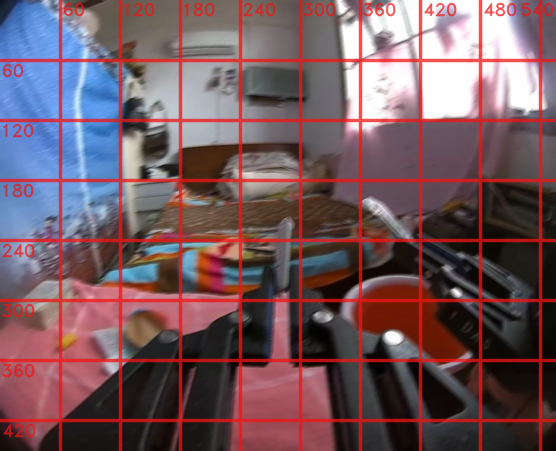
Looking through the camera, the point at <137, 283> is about 51.3 centimeters away.
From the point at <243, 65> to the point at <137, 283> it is 266.9 centimeters.
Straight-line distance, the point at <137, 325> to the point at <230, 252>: 48.5 centimeters.
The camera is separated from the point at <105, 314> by 25.6 centimeters.
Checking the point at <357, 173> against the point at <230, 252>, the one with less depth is the point at <230, 252>.
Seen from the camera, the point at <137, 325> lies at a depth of 21.3 centimeters.
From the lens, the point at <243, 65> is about 219.9 centimeters away.
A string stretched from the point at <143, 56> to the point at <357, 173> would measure 281.0 centimeters.
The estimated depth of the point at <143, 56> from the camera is 180.0 centimeters.
